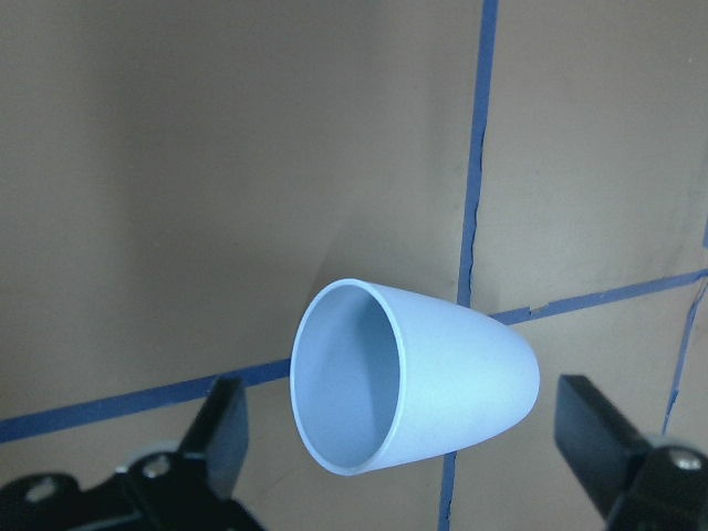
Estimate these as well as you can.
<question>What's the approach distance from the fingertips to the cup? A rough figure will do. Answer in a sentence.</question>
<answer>In the gripper's forward direction, the gap from the tips to the cup measures 2 centimeters.</answer>
